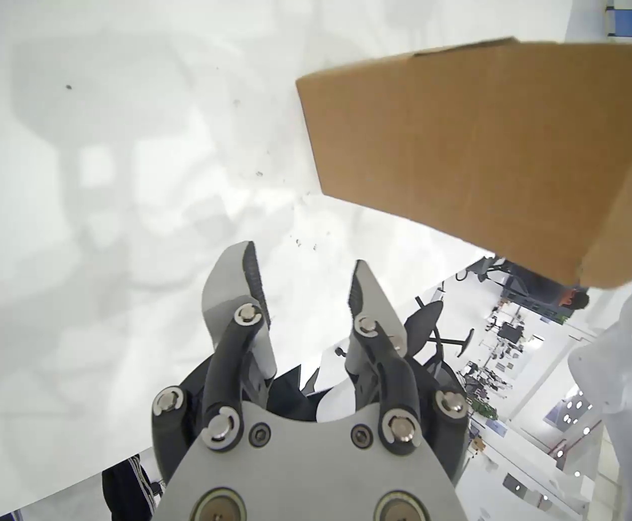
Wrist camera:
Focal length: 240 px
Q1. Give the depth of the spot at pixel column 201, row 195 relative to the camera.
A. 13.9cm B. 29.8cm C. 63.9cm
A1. A

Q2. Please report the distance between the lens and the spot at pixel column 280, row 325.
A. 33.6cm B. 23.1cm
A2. B

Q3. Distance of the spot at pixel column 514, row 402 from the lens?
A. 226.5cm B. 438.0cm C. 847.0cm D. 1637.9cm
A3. B

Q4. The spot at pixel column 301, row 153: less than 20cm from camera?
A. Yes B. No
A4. A

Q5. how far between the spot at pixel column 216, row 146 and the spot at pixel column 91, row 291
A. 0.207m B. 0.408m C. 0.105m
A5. C

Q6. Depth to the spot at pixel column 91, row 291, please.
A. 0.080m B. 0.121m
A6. B

